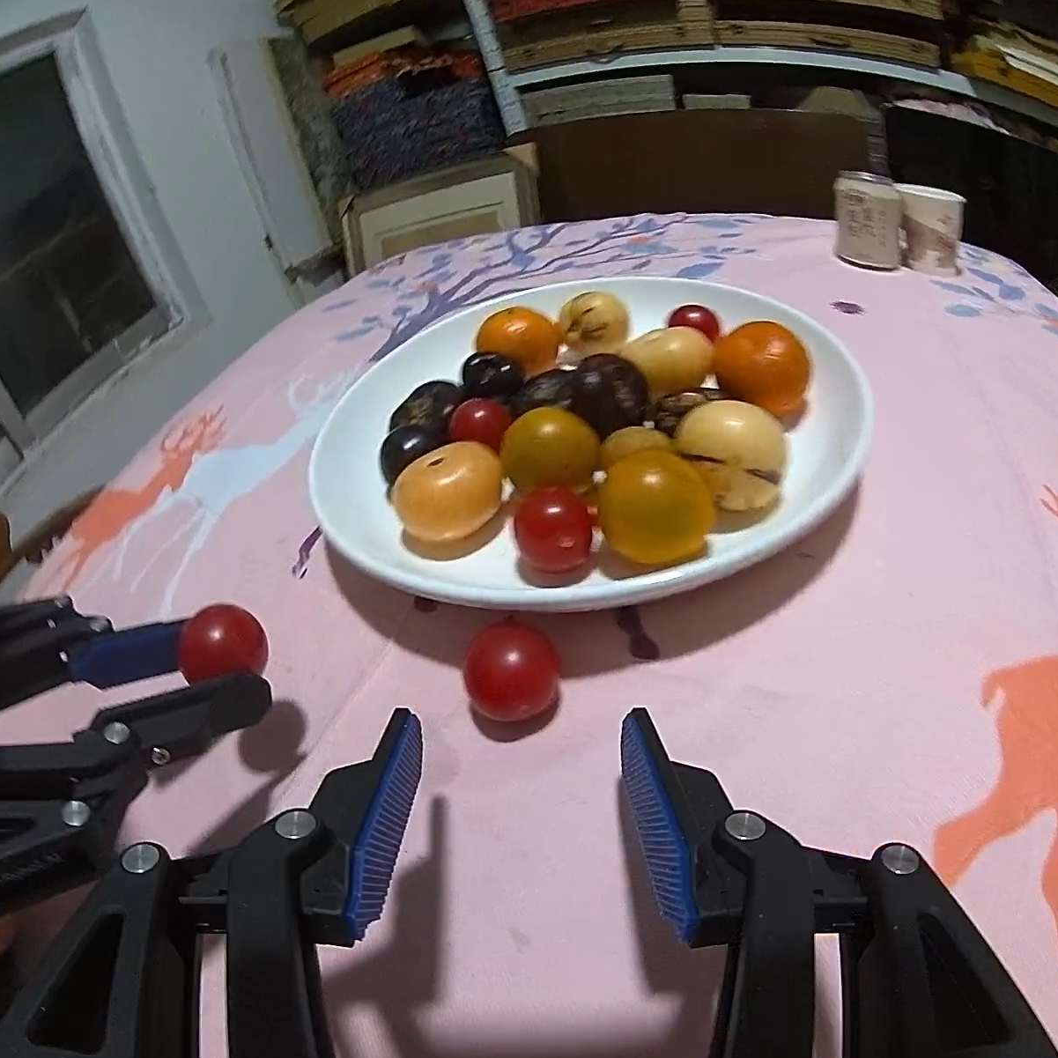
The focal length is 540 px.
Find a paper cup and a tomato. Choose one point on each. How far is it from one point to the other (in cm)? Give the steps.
Paper cup: at (928, 241), depth ≈ 31.3 cm
Tomato: at (512, 662), depth ≈ 15.1 cm
Gap in the image plane ≈ 50.1 cm
Depth gap = 31.3 - 15.1 = 16.2 cm
Straight-line distance = √(gap in the image plane² + depth gap²) = √(50.1² + 16.2²) = 52.7 cm
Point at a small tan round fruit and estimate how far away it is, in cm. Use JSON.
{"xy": [737, 447], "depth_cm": 16.4}
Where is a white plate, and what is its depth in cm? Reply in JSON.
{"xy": [830, 440], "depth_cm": 18.7}
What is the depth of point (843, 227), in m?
0.35
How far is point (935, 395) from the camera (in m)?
0.22
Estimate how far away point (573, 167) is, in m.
1.06
